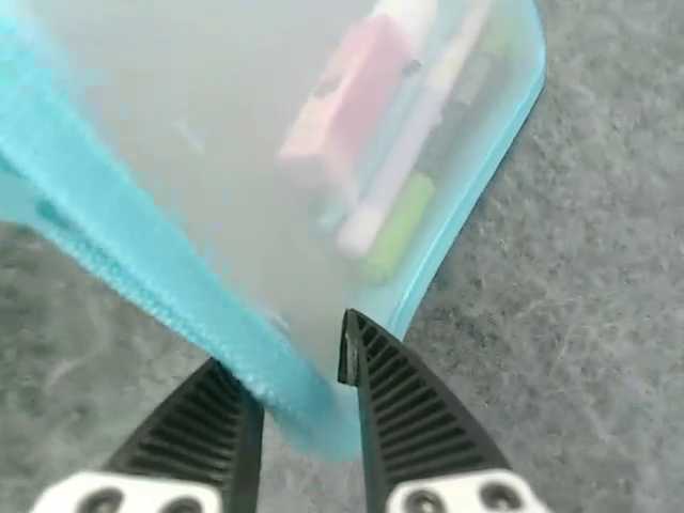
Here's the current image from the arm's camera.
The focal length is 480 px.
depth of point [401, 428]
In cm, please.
Around 9.3 cm.
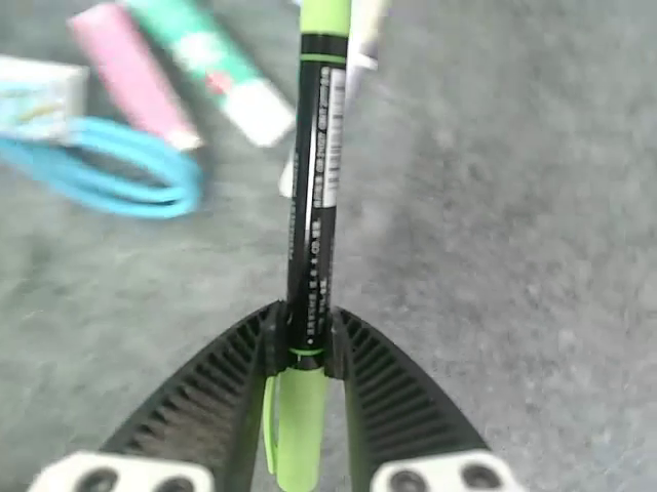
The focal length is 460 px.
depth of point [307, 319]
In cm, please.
Around 12.8 cm.
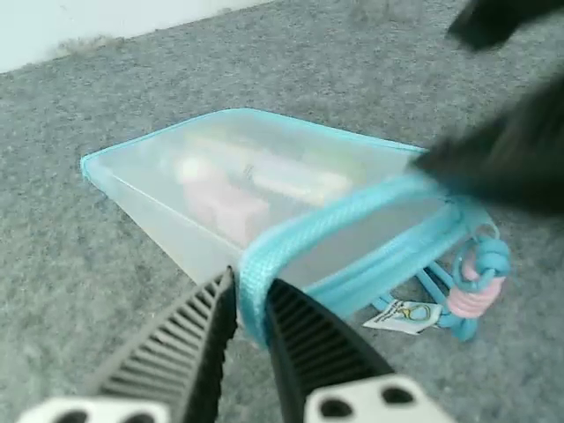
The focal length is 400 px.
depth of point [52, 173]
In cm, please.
Around 28.6 cm.
